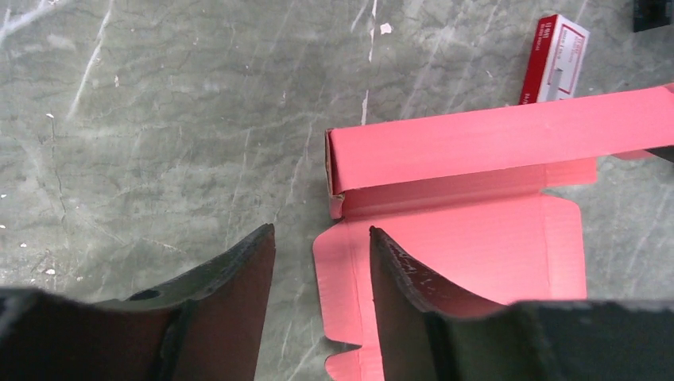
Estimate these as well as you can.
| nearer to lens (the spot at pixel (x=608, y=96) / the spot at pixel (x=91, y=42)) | the spot at pixel (x=608, y=96) |
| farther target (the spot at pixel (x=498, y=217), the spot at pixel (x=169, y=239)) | the spot at pixel (x=498, y=217) |
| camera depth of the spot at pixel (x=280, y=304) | 19.8 cm |
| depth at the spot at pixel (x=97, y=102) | 14.8 cm |
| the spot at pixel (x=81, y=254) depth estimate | 15.4 cm |
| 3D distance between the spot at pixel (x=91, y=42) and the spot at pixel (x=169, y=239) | 9.3 cm |
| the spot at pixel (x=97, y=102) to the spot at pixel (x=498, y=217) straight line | 21.2 cm |
